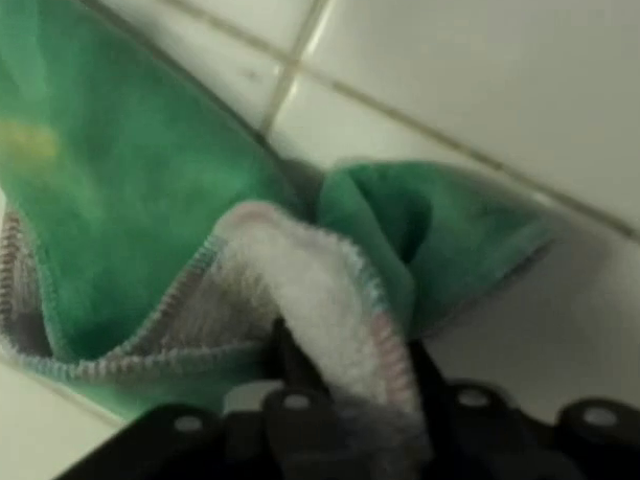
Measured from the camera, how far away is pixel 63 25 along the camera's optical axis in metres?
0.156

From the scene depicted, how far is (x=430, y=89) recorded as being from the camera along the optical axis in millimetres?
156

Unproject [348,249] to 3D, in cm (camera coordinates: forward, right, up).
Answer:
(14.4, 0.5, -0.2)

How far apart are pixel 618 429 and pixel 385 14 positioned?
85 mm

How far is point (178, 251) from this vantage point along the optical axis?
0.163m

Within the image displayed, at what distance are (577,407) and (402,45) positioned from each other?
0.242 ft

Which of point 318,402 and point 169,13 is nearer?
point 318,402

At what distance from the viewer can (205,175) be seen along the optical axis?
0.520ft

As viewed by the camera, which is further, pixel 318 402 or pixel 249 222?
pixel 249 222

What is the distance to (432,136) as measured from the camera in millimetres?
159

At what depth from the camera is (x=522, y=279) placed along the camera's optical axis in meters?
0.165

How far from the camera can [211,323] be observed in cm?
16.1

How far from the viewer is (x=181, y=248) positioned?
163 millimetres

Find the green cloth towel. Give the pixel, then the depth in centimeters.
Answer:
(152, 189), 16.1 centimeters

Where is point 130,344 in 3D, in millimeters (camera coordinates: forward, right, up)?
(161, -41, -23)

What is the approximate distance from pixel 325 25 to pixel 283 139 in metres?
0.025

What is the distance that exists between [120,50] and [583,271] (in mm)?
104
